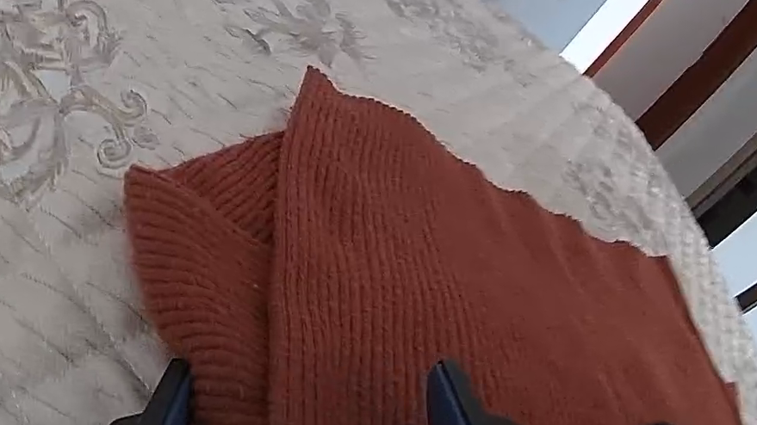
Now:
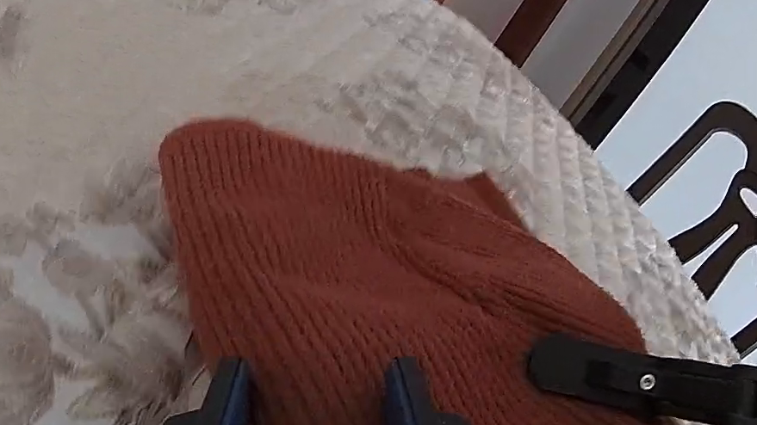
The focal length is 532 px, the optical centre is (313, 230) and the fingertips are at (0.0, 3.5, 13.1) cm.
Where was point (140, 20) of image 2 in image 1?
[434, 60]
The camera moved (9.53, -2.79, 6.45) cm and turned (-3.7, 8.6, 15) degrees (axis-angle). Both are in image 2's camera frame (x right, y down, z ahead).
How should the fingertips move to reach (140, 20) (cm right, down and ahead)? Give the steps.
Match in image 1: (434, 60)
Lens distortion: too large to triangulate
Depth ≈ 27.5 cm
Right of the camera ≈ -9.8 cm
Down from the camera ≈ -12.0 cm
From the fingertips = (right, down, depth) - fingertips = (-9.8, -12.0, 27.5) - (0.0, 3.5, 13.1) = (-9.8, -15.5, 14.4) cm
Between the fingers? no
